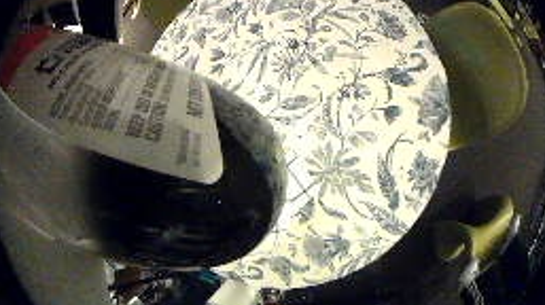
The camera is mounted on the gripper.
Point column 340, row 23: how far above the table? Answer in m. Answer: 0.000 m.
